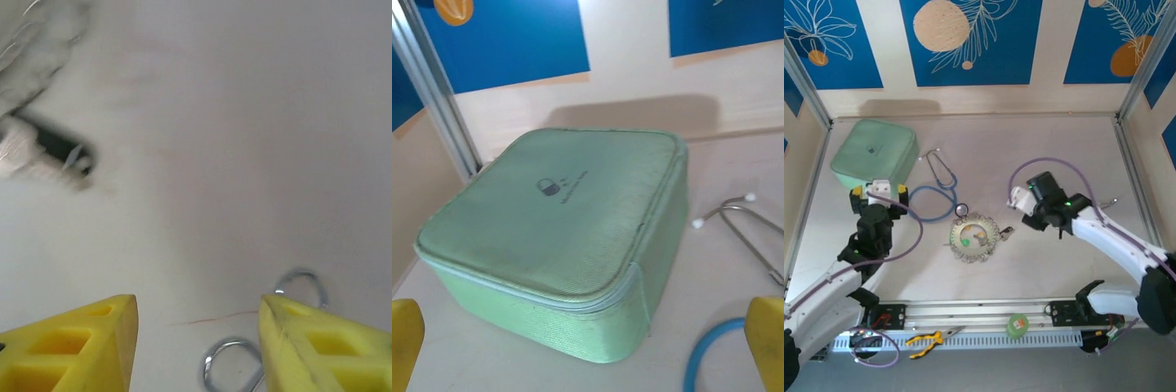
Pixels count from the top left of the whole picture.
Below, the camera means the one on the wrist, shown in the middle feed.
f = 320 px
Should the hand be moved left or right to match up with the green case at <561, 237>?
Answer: Left.
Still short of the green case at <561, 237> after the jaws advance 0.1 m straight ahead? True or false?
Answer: True.
